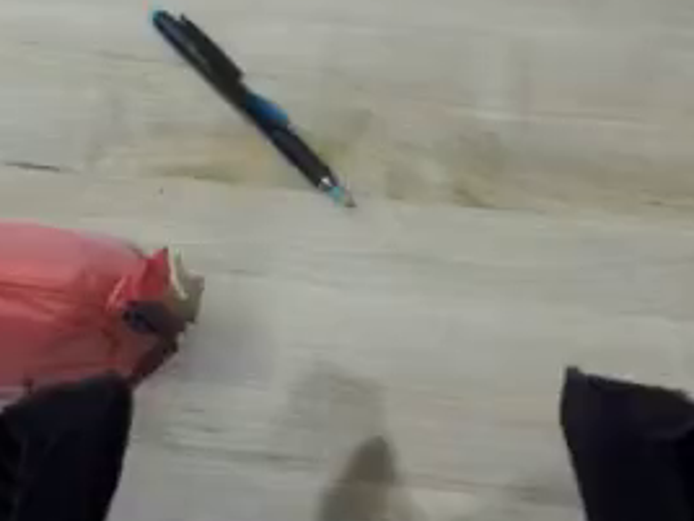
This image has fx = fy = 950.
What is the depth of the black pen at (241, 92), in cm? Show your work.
True span ≈ 14.5 cm
Edge pixels: (160, 11), (352, 204)
Span in pixels = √((352 - 160)² + (204 - 11)²) = 272 px
Distance from the camera = focal length × true span / span in pixels = 950 × 14.5 / 272 = 50.6 cm
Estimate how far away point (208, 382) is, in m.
0.456
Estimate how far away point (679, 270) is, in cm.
44.5
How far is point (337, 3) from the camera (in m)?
0.489
